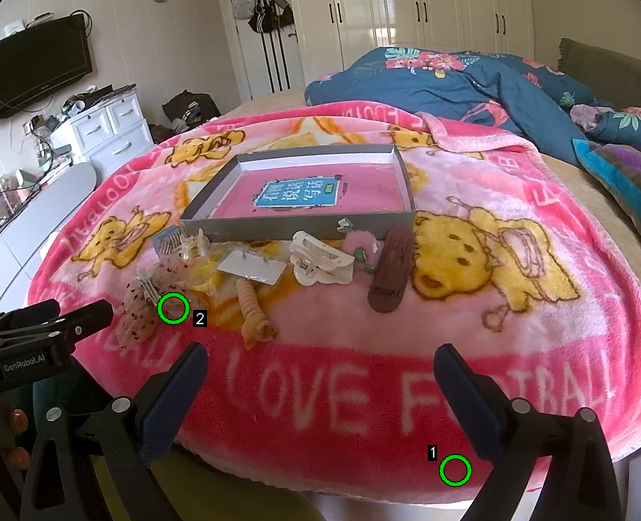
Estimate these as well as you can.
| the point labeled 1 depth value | 5 in |
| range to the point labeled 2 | 10 in |
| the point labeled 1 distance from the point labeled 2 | 11 in |
